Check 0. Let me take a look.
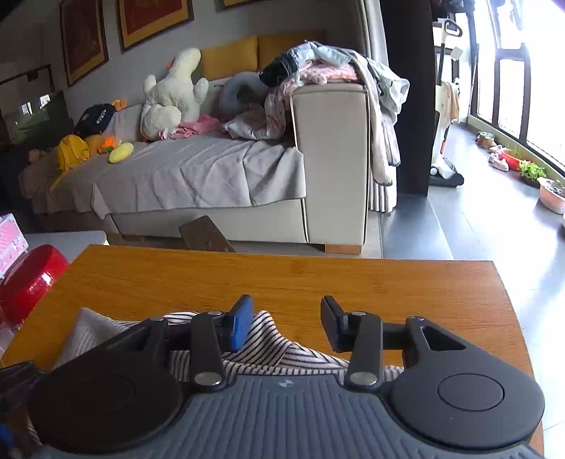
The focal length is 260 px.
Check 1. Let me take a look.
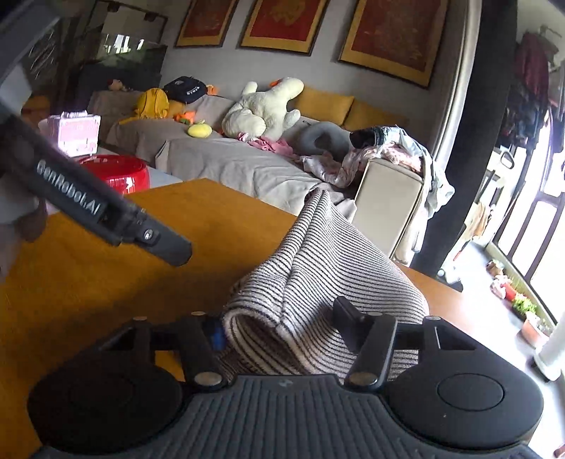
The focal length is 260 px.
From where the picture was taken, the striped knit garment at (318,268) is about 14.7 cm away.
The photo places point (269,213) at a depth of 45.7 cm.
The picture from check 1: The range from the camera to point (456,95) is 101.9 cm.
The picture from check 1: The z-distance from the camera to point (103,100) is 164.7 cm.
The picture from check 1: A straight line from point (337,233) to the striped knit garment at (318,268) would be 4.0 cm long.
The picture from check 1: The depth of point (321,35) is 157.1 cm.
